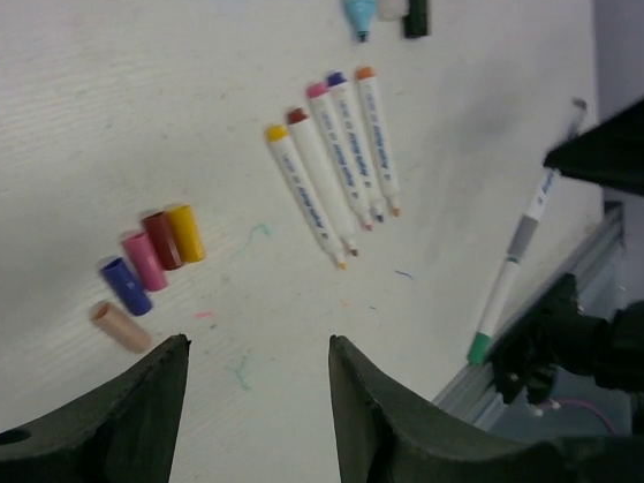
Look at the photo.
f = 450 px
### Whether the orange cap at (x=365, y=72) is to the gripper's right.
Yep.

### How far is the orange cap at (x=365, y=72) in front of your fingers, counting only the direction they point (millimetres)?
230

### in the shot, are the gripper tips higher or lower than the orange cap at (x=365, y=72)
Lower.

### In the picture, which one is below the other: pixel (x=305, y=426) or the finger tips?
Pixel (x=305, y=426).

